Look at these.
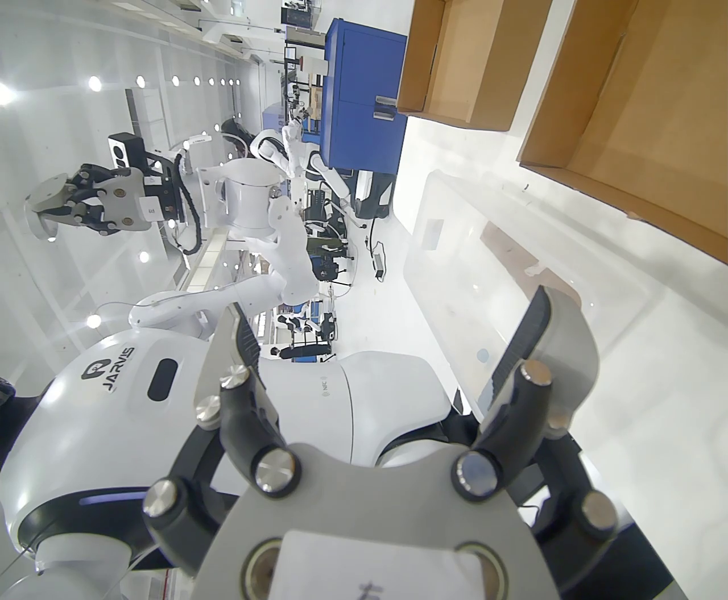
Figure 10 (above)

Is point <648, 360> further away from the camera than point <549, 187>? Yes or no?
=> no
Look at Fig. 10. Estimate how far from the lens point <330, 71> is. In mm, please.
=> 1349 mm
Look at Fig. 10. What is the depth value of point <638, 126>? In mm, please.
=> 227 mm
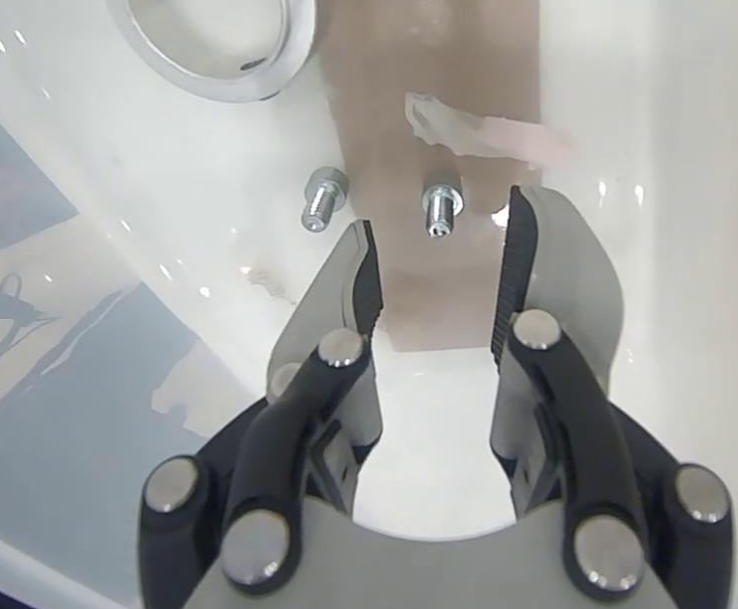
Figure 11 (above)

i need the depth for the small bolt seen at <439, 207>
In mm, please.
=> 139 mm
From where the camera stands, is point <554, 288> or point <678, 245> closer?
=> point <554, 288>
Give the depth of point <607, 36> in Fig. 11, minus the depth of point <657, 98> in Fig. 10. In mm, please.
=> -106 mm
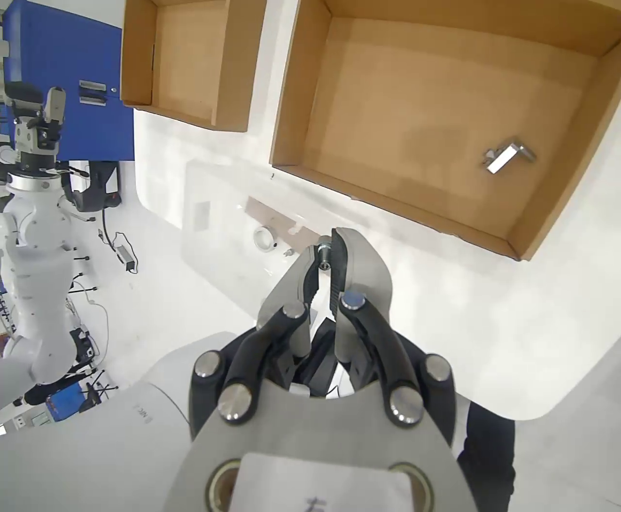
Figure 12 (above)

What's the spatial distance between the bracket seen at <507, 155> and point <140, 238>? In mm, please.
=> 2532 mm
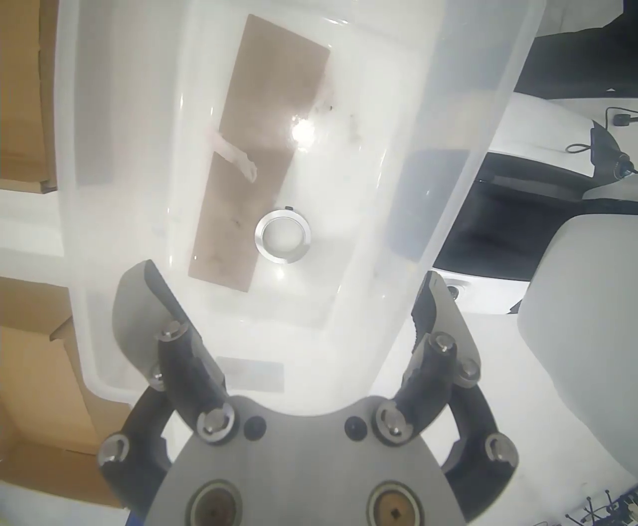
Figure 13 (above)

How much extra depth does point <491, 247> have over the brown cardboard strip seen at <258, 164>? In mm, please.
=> 430 mm
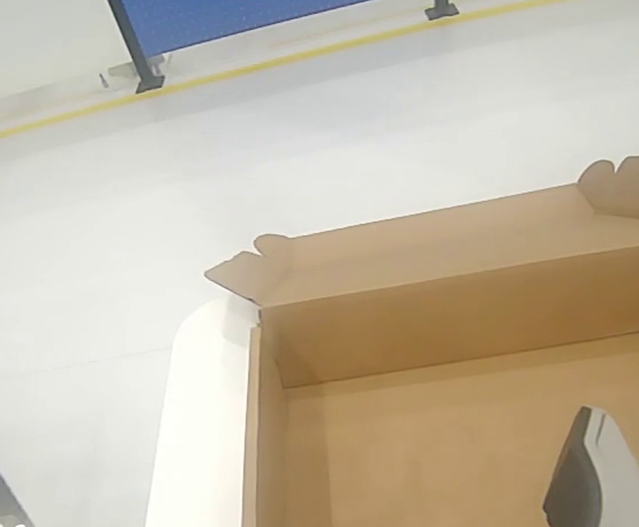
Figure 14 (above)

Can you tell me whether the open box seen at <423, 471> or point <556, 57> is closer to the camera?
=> the open box seen at <423, 471>
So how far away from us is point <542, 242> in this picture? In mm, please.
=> 419 mm
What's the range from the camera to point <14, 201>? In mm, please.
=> 2527 mm
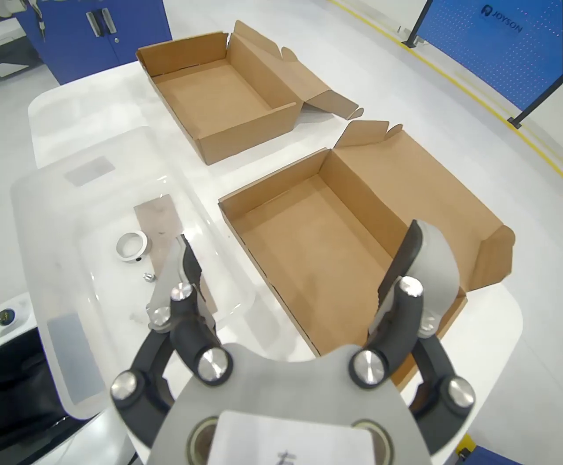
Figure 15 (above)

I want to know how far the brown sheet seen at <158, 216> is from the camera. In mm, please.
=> 340 mm
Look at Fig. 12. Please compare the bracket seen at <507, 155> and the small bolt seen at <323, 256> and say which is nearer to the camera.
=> the small bolt
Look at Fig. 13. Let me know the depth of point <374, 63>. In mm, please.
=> 170 mm
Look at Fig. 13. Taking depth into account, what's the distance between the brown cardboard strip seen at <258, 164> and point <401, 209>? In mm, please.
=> 127 mm
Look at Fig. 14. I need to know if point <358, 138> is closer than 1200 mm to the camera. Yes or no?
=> no
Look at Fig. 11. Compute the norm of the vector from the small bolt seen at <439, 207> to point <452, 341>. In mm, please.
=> 72 mm
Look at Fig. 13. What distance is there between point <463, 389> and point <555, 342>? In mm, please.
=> 201 mm
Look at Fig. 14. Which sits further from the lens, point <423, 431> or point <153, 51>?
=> point <153, 51>
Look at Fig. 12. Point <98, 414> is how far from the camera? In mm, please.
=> 308 mm
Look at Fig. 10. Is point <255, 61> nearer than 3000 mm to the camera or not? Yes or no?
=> no
